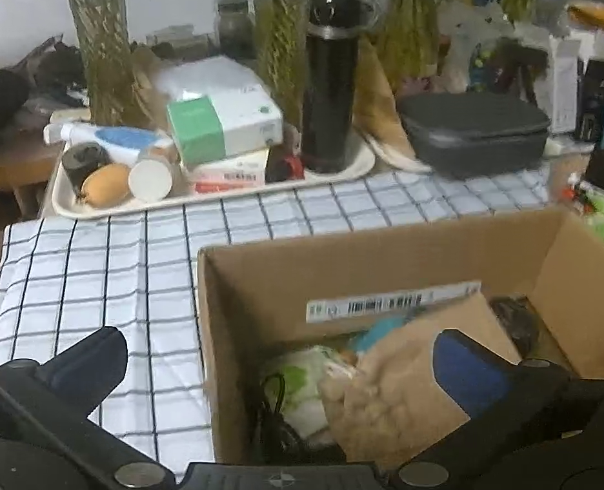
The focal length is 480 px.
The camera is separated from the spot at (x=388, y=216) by 57.0 centimetres.
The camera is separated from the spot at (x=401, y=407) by 24.4 centimetres.
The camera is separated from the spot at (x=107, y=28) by 57.7 centimetres.
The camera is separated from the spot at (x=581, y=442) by 6.4 centimetres.
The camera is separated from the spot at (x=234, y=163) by 59.1 centimetres.
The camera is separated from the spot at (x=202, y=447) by 34.2 centimetres.
